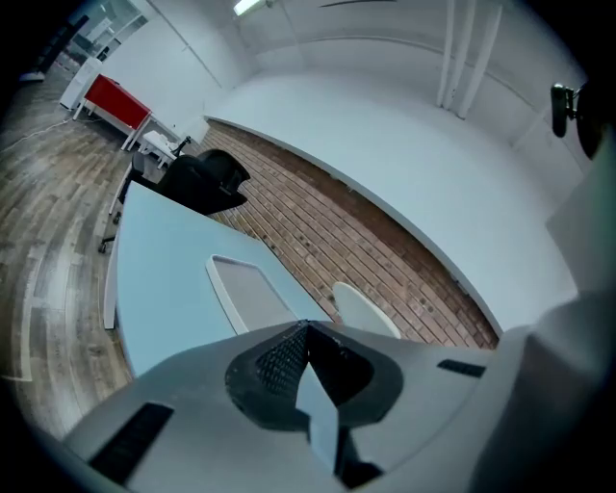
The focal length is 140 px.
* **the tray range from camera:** 397 millimetres.
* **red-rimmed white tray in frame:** No.
